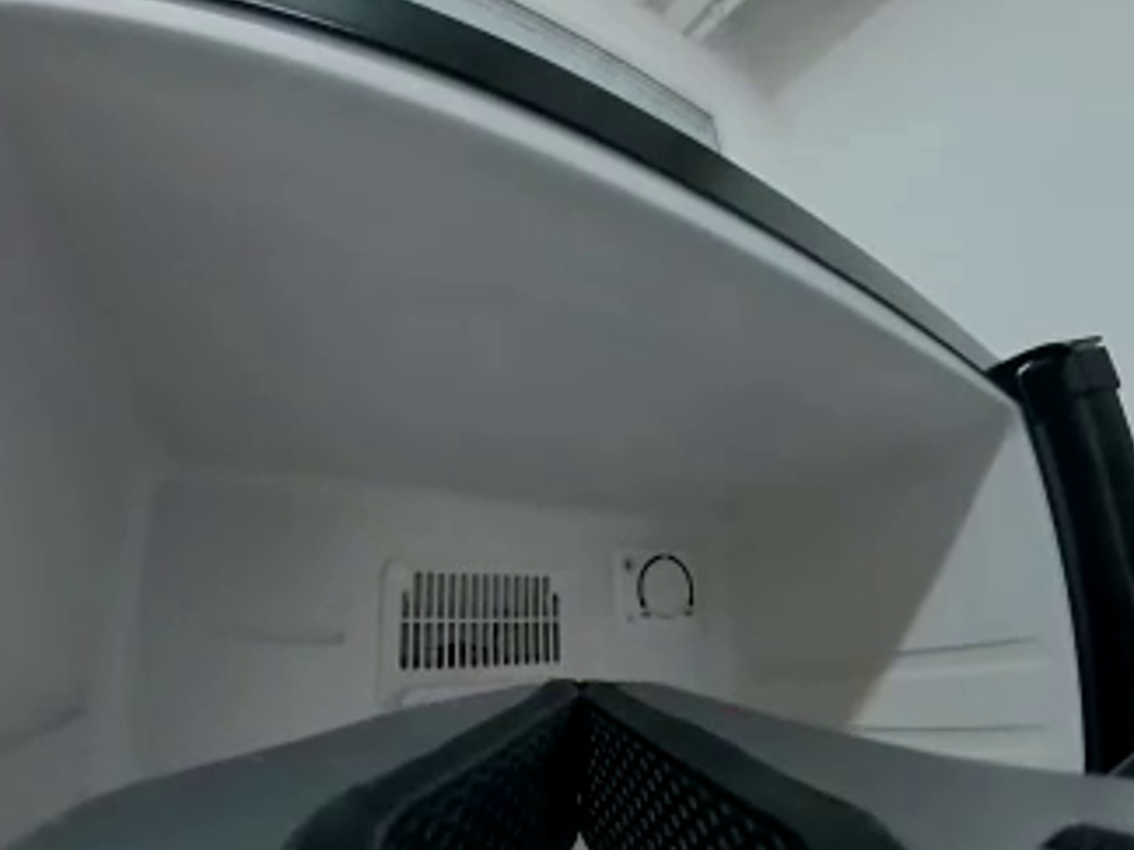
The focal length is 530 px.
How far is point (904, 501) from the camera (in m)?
0.246
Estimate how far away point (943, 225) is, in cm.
93.9
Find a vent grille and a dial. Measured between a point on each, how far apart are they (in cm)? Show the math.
Vent grille: at (484, 617), depth: about 25.7 cm
Dial: at (663, 585), depth: about 32.0 cm
Difference across the image: about 10.1 cm
Depth difference = 32.0 - 25.7 = 6.3 cm
Total distance = sqrt(difference across the image^2 + depth difference^2) = sqrt(10.1^2 + 6.3^2) = 11.9 cm
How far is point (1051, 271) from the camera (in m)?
0.742
